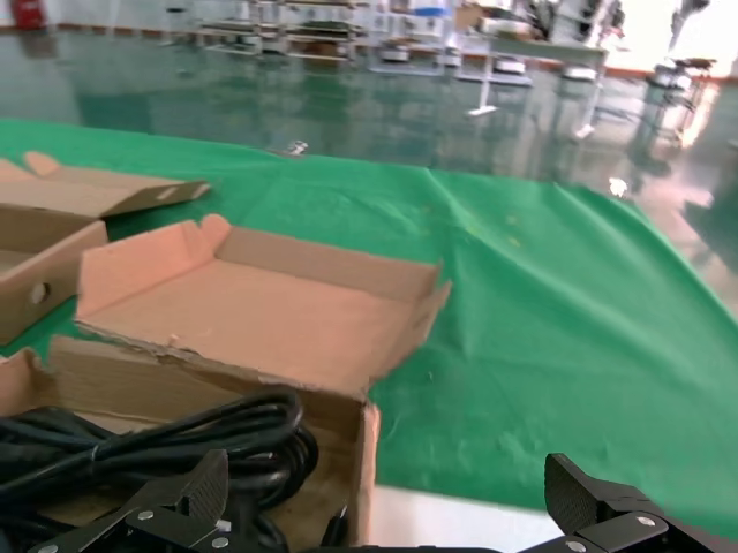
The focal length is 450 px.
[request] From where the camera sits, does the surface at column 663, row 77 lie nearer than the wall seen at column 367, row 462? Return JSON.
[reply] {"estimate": false}
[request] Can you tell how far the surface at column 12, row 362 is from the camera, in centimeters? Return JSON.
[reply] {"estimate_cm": 28.6}
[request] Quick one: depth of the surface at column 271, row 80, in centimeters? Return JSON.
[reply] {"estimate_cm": 432.2}
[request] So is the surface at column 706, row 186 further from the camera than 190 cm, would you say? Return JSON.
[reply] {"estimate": true}
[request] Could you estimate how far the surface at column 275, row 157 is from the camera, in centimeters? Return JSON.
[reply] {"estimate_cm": 73.4}
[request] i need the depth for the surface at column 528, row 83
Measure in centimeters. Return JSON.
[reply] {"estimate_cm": 432.8}
